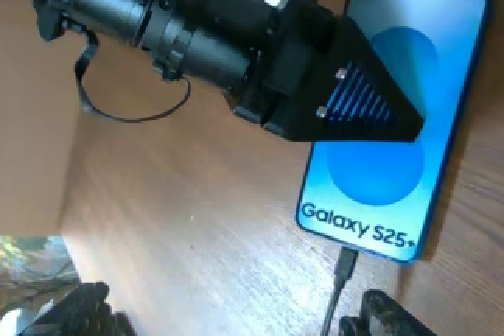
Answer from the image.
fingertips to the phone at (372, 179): 215 mm
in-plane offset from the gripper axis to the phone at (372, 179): right: 79 mm; down: 80 mm
